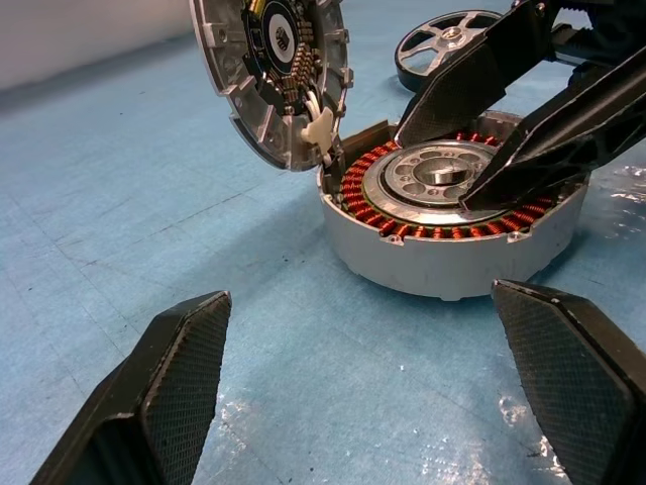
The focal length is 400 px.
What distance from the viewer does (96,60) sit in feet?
1.472

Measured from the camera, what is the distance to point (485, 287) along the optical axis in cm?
12.1

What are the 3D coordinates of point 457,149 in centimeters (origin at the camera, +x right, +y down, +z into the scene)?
(5.3, -3.8, 15.7)

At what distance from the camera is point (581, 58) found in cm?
14.3

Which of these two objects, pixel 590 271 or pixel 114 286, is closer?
pixel 590 271

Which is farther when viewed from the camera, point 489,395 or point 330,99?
point 330,99

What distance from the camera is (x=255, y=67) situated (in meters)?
0.123

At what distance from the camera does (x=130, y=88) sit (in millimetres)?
365

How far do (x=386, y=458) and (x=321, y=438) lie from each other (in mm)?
18

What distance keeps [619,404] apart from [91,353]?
149 millimetres

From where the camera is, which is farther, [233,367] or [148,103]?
[148,103]

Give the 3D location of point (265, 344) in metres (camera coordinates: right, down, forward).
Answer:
(-0.020, 0.033, 0.133)

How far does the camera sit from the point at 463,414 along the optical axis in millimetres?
108

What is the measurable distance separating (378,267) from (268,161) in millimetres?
49

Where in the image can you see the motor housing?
[453,237]

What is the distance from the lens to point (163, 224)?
194 mm

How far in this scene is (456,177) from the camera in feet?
0.466

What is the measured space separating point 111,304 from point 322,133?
0.349 ft
